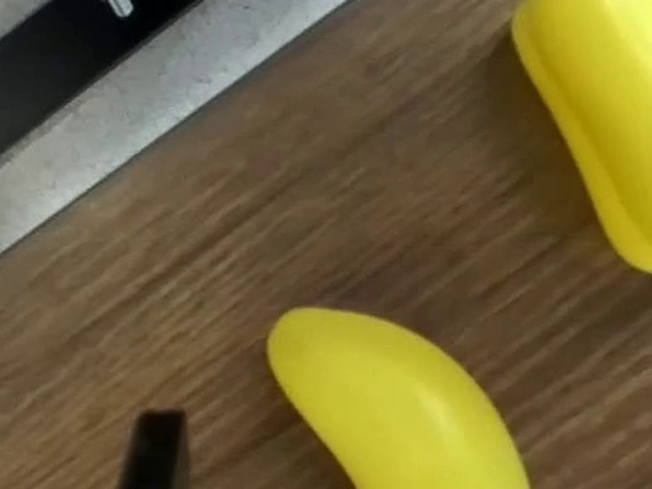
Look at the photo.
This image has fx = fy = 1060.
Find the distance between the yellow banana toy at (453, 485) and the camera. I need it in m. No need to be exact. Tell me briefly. The range from the camera to the yellow banana toy at (453, 485) is 0.19 m.
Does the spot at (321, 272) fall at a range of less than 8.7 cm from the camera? no
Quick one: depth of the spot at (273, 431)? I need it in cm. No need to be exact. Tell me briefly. The spot at (273, 431) is at a depth of 21 cm.
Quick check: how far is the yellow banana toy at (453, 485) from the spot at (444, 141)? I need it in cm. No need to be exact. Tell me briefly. Straight-line distance, the yellow banana toy at (453, 485) to the spot at (444, 141): 7 cm.
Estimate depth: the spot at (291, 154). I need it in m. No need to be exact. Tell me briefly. Seen from the camera, the spot at (291, 154) lies at a depth of 0.21 m.
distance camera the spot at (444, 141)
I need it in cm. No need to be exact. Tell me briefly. The distance from the camera to the spot at (444, 141) is 21 cm.
